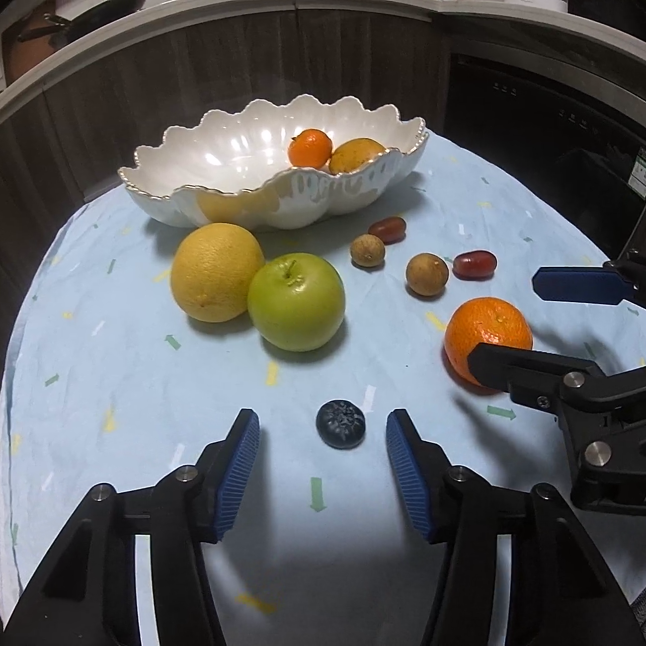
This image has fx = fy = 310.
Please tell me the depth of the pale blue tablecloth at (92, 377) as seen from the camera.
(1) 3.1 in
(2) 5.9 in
(2) 5.9 in

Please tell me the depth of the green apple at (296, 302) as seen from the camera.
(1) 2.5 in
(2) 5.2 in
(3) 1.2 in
(2) 5.2 in

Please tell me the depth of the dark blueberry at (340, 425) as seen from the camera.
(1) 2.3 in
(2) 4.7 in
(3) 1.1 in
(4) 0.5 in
(2) 4.7 in

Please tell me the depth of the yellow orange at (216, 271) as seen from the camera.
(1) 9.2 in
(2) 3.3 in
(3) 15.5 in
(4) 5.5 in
(4) 5.5 in

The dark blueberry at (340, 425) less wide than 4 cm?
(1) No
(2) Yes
(2) Yes

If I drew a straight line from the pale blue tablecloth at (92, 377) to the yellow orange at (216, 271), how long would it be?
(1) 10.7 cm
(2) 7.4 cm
(1) 10.7 cm

